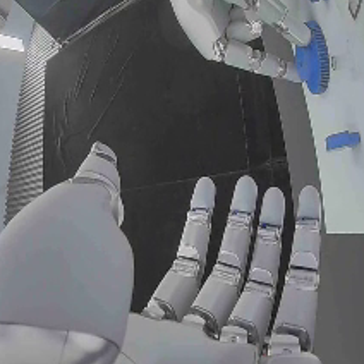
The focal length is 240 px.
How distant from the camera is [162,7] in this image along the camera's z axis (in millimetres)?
1009

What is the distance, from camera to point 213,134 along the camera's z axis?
881mm

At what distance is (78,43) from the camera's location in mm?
1262

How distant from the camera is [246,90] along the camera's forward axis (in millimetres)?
832

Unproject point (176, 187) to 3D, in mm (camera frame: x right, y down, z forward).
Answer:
(-24, 20, 935)

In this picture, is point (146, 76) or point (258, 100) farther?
point (146, 76)

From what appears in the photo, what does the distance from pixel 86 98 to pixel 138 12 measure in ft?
1.555

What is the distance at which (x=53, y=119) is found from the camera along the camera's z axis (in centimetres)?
132.7

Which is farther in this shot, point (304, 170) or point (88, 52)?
point (88, 52)

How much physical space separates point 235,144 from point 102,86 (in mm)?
749

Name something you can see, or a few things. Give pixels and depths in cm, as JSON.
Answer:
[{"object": "blue gear", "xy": [315, 59], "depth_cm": 19.1}]

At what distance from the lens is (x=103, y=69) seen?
1.149m

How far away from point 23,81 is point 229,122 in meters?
1.837

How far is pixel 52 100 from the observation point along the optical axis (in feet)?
4.429

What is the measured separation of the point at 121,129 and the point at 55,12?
78.9 centimetres

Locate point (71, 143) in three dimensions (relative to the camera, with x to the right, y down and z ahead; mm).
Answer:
(-634, -183, 1231)

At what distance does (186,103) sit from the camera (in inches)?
36.80

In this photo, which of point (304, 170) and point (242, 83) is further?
point (242, 83)
